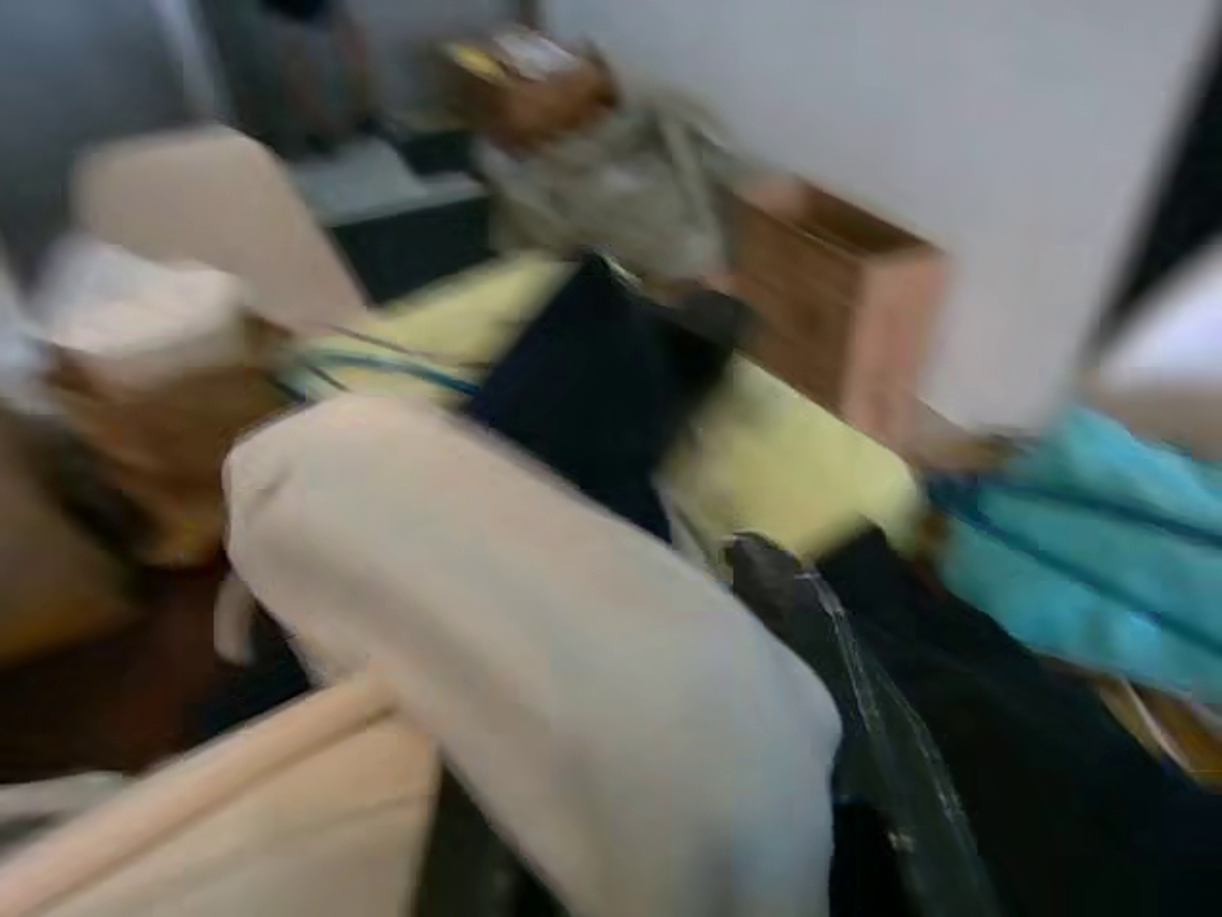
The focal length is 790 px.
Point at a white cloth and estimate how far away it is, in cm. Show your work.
Pixel: (631, 726)
Edge pixels: (450, 761), (665, 546)
Apparent span = √((665 - 450)² + (761 - 546)²) = 304 px
Real span ≈ 2.7 cm
Distance from the camera = focal length × real span / apparent span = 790 × 2.7 / 304 = 7.0 cm
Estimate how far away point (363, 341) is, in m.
0.560
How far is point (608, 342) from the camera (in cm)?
29.6
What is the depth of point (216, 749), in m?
0.073
